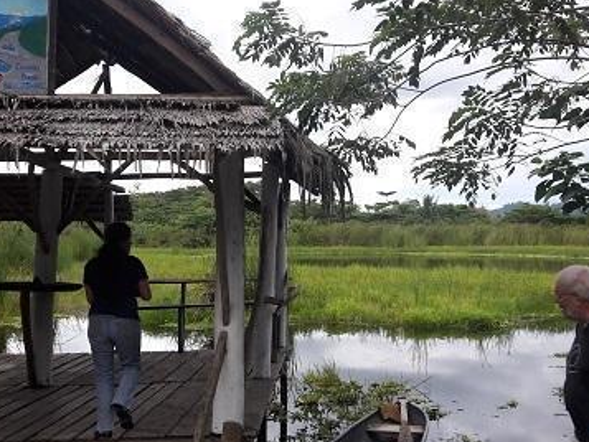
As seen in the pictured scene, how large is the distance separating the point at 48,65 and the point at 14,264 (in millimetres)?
12315

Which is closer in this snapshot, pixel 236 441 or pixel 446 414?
pixel 236 441

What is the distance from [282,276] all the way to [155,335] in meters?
8.54

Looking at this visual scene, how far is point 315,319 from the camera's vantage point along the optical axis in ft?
62.2

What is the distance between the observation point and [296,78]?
4.99m

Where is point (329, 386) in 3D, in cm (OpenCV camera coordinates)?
(49, 233, 1172)

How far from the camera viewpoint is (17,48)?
5.61 m

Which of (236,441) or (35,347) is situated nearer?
(236,441)

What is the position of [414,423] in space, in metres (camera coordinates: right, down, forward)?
(1.20, 2.01, 8.29)

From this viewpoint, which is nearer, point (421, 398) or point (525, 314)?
point (421, 398)

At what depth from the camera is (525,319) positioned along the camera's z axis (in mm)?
19851

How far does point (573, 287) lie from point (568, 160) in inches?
35.9

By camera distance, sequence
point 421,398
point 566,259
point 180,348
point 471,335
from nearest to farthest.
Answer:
point 180,348, point 421,398, point 471,335, point 566,259

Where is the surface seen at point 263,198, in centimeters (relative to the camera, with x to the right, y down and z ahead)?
(-28, -20, 755)

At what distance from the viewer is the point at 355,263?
3308cm

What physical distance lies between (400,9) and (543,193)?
131 cm

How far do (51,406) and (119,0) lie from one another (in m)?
3.17

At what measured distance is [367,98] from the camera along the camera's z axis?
200 inches

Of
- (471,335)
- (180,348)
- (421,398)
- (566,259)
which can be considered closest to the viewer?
(180,348)

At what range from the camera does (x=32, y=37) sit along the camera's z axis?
5.61m

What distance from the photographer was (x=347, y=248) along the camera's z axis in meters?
45.1

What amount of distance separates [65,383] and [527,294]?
1644cm

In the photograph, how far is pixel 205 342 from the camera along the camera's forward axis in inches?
608
